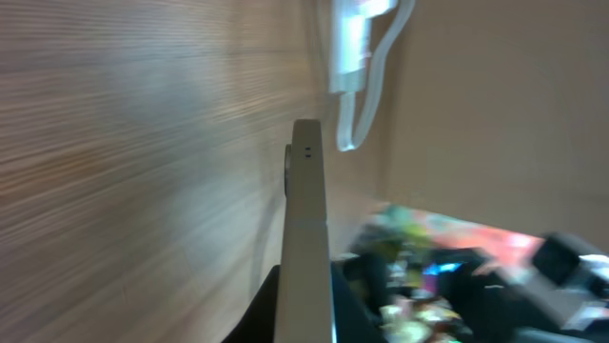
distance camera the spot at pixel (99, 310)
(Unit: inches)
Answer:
7.8
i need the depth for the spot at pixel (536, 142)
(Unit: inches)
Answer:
27.3
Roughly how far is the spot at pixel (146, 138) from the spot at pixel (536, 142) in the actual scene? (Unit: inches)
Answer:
31.5
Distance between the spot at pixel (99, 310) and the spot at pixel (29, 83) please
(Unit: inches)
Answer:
5.6
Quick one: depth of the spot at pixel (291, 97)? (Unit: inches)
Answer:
14.4
